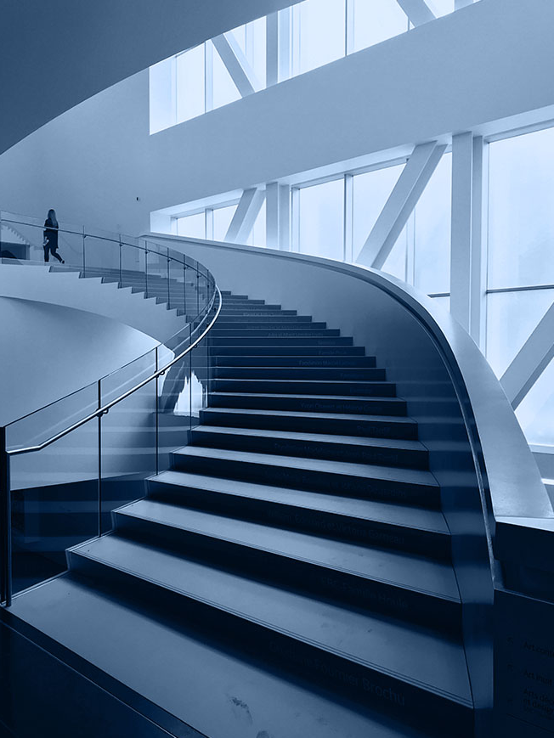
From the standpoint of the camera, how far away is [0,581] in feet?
13.3

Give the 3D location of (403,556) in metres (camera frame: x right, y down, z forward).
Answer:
(0.74, 1.10, 3.65)

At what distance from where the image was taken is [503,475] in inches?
90.4

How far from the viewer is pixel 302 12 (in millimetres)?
14403

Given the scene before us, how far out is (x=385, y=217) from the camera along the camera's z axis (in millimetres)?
12297

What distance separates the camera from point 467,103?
10.8 metres

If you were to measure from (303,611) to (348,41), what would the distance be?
13076 millimetres

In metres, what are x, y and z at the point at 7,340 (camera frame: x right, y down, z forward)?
(-6.08, -0.63, 14.22)

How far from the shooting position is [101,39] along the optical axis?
5141 millimetres

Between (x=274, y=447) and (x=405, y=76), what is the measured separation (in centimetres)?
900

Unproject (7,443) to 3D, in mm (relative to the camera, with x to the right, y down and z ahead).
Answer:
(-1826, 507, 4244)

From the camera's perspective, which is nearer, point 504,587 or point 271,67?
point 504,587

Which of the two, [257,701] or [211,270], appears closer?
[257,701]

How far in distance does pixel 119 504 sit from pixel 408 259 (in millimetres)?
9265

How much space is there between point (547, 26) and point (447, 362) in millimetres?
8201

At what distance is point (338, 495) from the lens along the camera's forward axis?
4.47m

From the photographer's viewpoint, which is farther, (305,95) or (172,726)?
(305,95)

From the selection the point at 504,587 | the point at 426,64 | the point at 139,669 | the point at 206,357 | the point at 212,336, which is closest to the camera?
the point at 504,587

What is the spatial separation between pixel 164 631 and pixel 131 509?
1.50m

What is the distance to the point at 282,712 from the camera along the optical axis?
2.77 metres

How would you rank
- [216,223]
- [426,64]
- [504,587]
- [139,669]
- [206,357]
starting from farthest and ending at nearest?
[216,223] > [426,64] > [206,357] > [139,669] > [504,587]

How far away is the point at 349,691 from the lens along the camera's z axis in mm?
2875

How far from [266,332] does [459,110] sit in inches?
216
